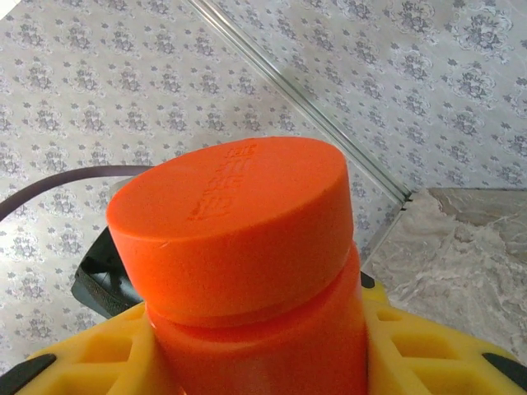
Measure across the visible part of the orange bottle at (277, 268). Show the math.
Actual span ≈ 4.7 cm
Opposite edges: (133, 283), (358, 261)
Apparent span = √((358 − 133)² + (283 − 261)²) = 226 px
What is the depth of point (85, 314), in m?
0.685
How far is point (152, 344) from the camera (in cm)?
7.0
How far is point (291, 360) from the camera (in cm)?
6.0
